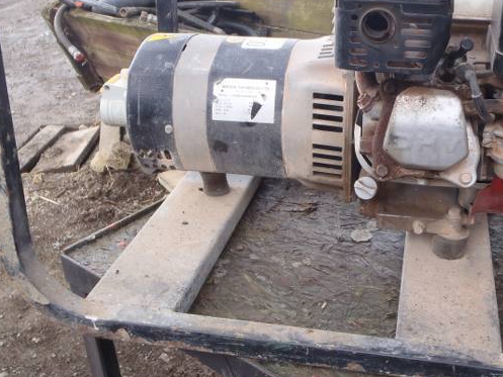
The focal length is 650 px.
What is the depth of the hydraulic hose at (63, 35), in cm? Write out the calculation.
Opposite edges: (61, 5), (81, 63)
Real size ≈ 14.0 cm
Size in pixels = √((81 − 61)² + (63 − 5)²) = 61 px
Depth = focal length × real size ÷ size in pixels = 650 × 14.0 ÷ 61 = 149.2 cm
